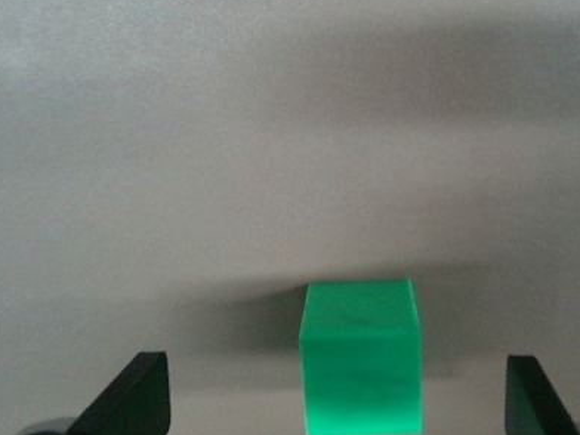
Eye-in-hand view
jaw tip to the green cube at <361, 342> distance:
19 millimetres
